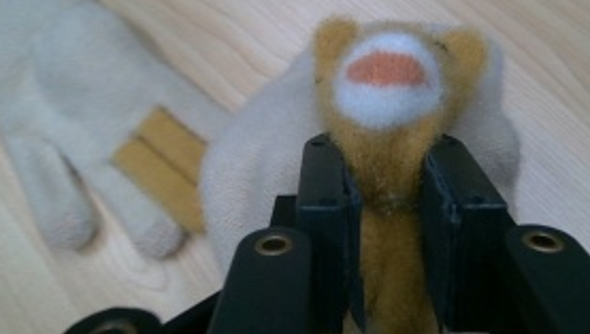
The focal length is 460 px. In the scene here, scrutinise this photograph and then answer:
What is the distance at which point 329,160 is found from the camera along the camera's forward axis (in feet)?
0.31

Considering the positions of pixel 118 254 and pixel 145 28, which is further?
pixel 145 28

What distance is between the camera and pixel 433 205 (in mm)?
85

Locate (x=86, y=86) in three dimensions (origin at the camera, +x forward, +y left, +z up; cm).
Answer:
(25.4, 11.0, 4.3)

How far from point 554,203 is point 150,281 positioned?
20.2 cm

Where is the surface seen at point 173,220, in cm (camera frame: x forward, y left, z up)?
(23.6, 5.9, -2.6)

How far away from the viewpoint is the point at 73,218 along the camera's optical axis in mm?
245

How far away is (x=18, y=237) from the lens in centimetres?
24.8

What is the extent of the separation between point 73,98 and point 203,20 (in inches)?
3.33

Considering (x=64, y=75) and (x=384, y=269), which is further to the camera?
(x=64, y=75)

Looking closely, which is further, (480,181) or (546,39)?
(546,39)

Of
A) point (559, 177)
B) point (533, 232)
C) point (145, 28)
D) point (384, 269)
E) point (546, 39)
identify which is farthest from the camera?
point (145, 28)

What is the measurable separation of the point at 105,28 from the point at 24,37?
5.2 cm

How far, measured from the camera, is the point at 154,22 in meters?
0.28

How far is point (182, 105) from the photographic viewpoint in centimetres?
25.1

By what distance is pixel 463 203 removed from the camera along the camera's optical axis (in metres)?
0.07

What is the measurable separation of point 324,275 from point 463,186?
28mm

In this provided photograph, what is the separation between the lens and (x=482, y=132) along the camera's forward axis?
125 millimetres

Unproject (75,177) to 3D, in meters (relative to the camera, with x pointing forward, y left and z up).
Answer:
(0.256, 0.115, -0.005)

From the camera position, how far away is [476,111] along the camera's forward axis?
12.5 cm

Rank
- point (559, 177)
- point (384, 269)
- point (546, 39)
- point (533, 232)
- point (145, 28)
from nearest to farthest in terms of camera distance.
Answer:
point (533, 232)
point (384, 269)
point (559, 177)
point (546, 39)
point (145, 28)

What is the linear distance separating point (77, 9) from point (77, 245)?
0.416 feet

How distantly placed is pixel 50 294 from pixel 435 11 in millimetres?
253
